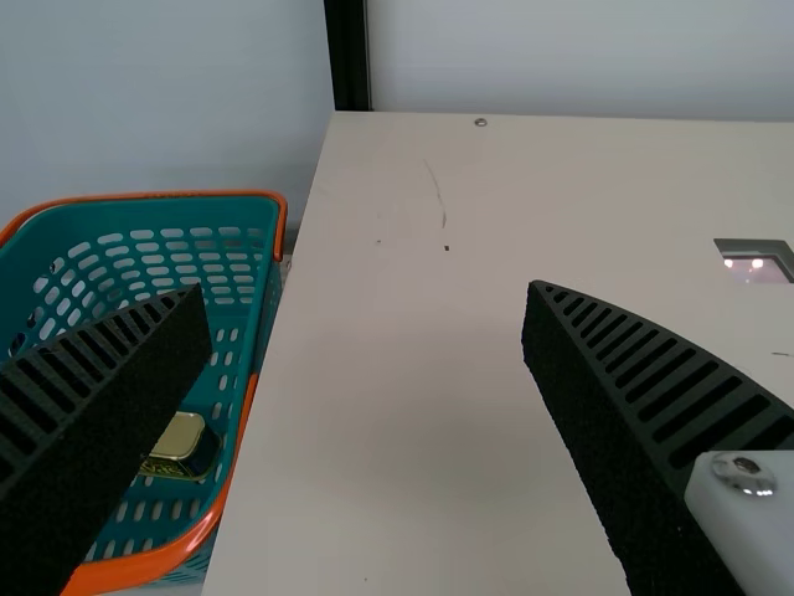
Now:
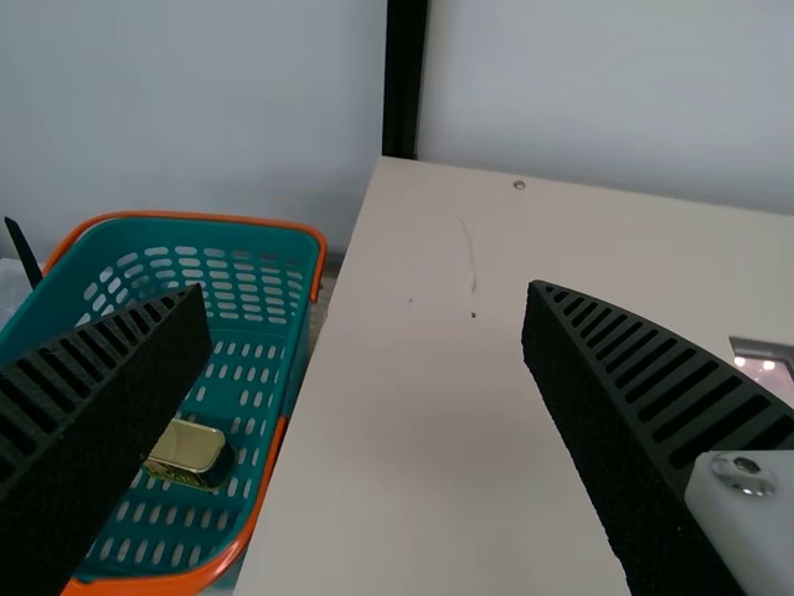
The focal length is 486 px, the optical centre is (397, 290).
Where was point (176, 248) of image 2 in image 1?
[132, 233]
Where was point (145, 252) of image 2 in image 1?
[99, 240]
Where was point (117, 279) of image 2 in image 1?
[70, 271]
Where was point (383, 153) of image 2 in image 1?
[337, 108]
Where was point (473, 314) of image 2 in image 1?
[446, 247]
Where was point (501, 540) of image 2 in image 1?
[502, 466]
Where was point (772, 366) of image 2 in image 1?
[761, 264]
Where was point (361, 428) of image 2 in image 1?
[339, 374]
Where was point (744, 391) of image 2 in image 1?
on the gripper
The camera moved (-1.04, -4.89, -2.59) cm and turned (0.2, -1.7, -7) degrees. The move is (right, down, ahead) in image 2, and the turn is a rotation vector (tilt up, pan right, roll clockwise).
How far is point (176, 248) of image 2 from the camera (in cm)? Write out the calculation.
Same point in image 1: (132, 233)
Lens distortion: small
Corrected for the turn = (132, 233) rotated by (-0.2, 1.7, 7) degrees = (159, 205)
Disparity in y = 205 - 248 = -43 px
Pixels from centre = 205 - 290 = -85 px
Depth = (focal length * move down - pixels from centre * move ahead) / disparity = (486 * (-4.89) - (-85) * (-2.59)) / (-43) = (-2376.54 - 220.15) / (-43) = -2596.69 / (-43) = 60.4 cm
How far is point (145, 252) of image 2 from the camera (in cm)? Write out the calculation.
Same point in image 1: (99, 240)
Lens distortion: small
Corrected for the turn = (99, 240) rotated by (-0.2, 1.7, 7) degrees = (127, 208)
Disparity in y = 208 - 252 = -44 px
Pixels from centre = 208 - 290 = -82 px
Depth = (focal length * move down - pixels from centre * move ahead) / disparity = (486 * (-4.89) - (-82) * (-2.59)) / (-44) = (-2376.54 - 212.38) / (-44) = -2588.92 / (-44) = 58.8 cm
